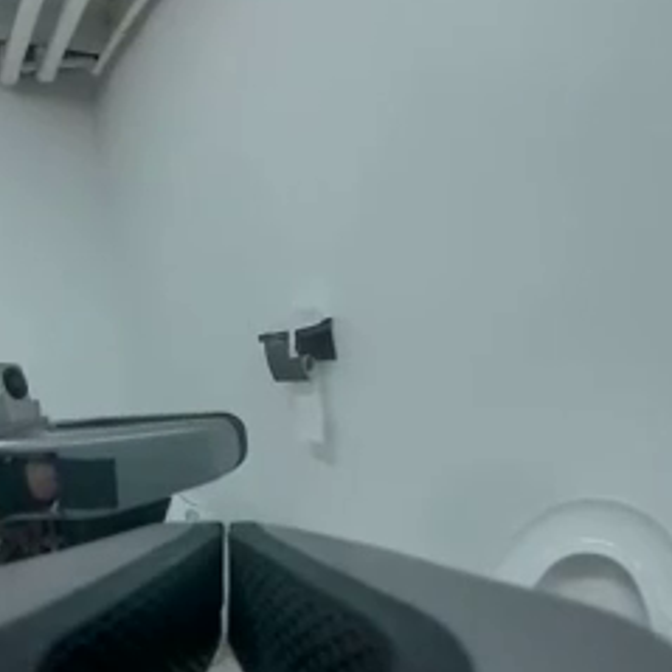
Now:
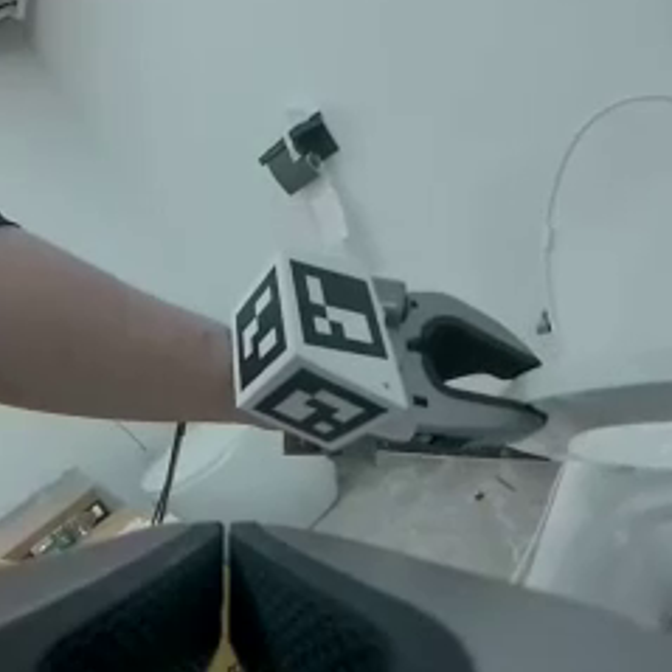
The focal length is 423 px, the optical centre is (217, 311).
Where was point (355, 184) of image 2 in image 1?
[341, 399]
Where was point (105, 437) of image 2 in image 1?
hidden
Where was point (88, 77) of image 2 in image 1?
[133, 165]
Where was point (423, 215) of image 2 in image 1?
[391, 456]
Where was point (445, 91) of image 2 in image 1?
[456, 361]
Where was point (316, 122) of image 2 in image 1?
[324, 328]
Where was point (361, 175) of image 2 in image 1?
[350, 394]
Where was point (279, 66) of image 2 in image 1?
[312, 259]
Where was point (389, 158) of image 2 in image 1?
[379, 393]
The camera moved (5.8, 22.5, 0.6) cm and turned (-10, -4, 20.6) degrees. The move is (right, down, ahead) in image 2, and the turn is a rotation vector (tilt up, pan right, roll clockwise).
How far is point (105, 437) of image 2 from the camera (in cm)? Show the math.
In image 1: hidden, so can't triangulate
Depth ≈ 164.3 cm
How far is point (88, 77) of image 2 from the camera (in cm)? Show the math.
In image 1: (133, 165)
Lens distortion: too large to triangulate
Depth ≈ 161.5 cm
